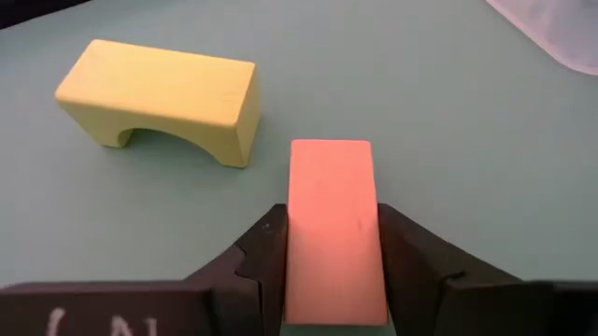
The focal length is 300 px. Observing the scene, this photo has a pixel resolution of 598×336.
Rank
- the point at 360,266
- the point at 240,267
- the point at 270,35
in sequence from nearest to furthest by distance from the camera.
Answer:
1. the point at 240,267
2. the point at 360,266
3. the point at 270,35

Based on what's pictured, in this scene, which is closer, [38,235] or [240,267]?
[240,267]

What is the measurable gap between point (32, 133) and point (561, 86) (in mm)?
232

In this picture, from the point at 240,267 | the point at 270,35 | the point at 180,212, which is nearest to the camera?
the point at 240,267

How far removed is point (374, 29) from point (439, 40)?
3.3 cm

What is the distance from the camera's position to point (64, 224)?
105 millimetres

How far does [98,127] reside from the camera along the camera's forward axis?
0.353 feet

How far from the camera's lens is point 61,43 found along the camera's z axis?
0.451 ft

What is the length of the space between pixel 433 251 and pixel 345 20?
0.415ft

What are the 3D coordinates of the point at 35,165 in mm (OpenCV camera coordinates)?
(-100, -2, 113)

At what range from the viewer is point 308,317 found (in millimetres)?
83

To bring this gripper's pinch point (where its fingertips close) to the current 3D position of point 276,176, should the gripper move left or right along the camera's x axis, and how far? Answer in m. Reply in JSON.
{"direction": "left", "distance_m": 0.020}

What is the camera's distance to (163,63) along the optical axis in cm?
10.3

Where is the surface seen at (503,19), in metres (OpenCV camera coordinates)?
(0.107, -0.081, 0.159)

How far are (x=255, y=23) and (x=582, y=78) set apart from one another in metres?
0.16

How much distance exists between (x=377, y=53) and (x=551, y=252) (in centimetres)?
10.8

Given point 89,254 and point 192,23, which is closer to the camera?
point 89,254

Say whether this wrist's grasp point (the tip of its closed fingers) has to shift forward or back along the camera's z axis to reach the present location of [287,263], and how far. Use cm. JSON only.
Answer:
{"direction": "back", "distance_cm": 2.1}

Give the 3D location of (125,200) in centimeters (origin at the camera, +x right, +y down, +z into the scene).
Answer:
(-6.4, 1.1, 11.0)

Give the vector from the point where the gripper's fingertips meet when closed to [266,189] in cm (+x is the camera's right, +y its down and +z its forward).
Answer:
(-2.3, -1.2, 0.5)

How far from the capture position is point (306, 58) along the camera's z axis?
141mm

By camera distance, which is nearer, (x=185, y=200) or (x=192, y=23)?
(x=185, y=200)

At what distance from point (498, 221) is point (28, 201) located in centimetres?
17.2

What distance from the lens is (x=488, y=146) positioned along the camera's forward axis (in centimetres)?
12.6

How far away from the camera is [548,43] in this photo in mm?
151

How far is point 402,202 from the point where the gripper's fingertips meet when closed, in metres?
0.03

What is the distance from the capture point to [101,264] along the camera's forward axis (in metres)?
0.10
